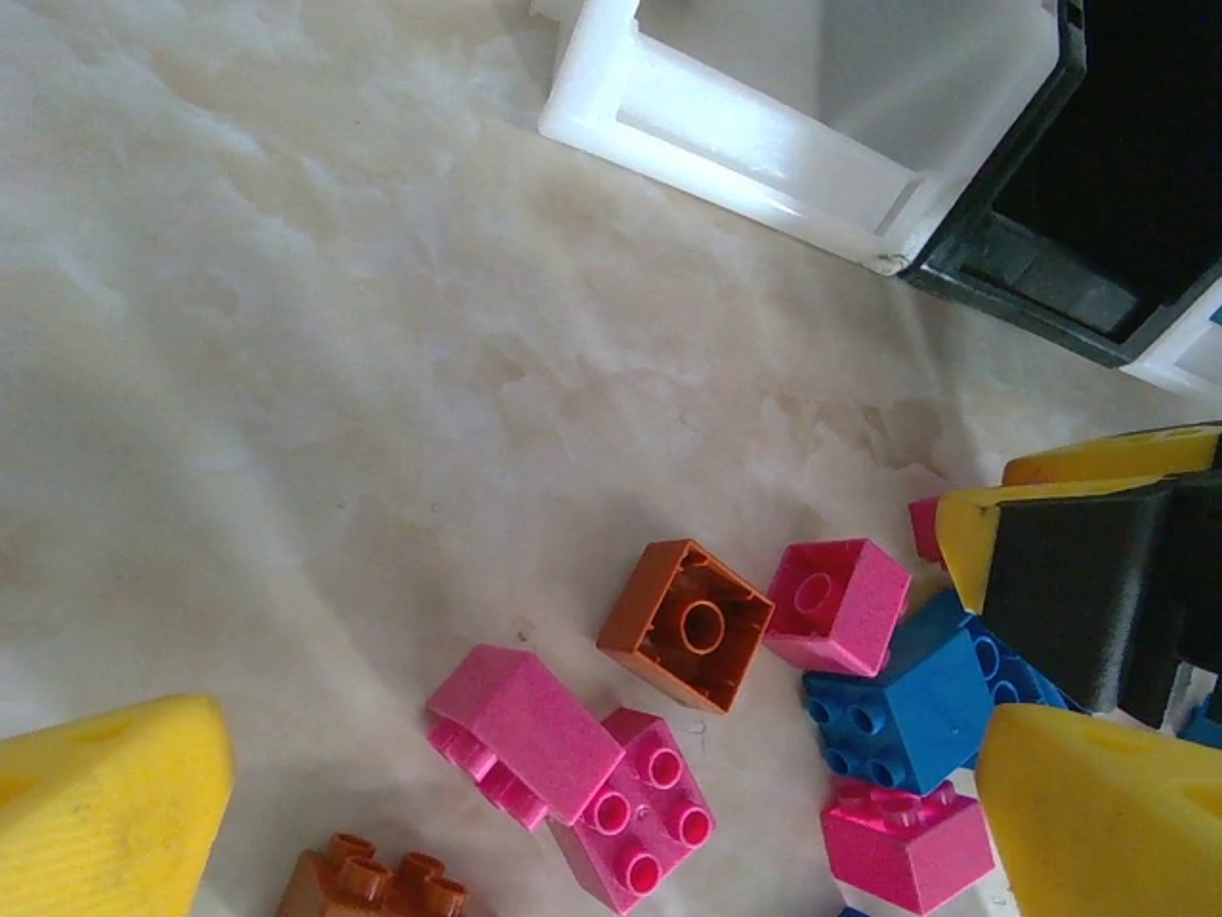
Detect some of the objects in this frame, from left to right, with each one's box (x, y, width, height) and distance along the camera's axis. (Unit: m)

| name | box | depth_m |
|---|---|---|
| pink toy brick | [426, 644, 198, 185] | 0.149 |
| white plastic bin | [533, 0, 527, 273] | 0.247 |
| pink toy brick | [550, 709, 166, 206] | 0.173 |
| brown toy brick | [598, 541, 175, 172] | 0.182 |
| pink toy brick | [764, 541, 147, 135] | 0.194 |
| blue toy brick | [802, 602, 191, 193] | 0.202 |
| pink toy brick | [821, 781, 174, 134] | 0.192 |
| black plastic bin | [903, 0, 319, 367] | 0.287 |
| white plastic bin | [1123, 279, 99, 124] | 0.287 |

